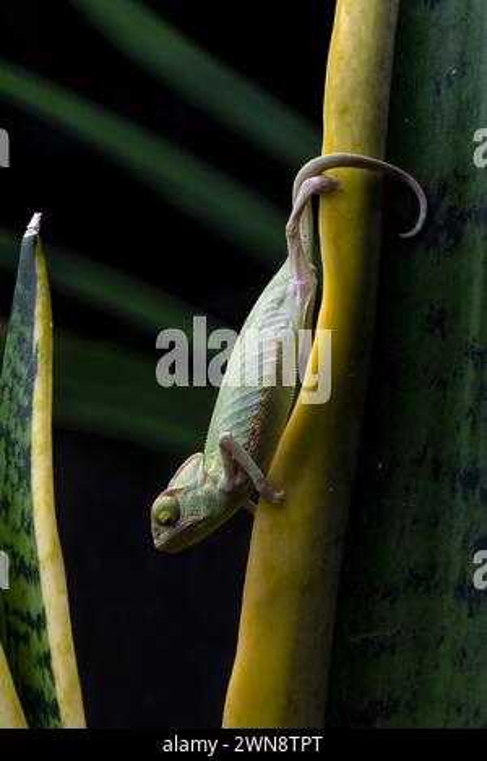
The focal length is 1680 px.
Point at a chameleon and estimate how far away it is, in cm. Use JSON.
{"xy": [258, 403], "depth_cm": 34.8}
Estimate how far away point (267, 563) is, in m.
0.30
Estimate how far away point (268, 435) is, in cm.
35.2
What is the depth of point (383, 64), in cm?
30.4
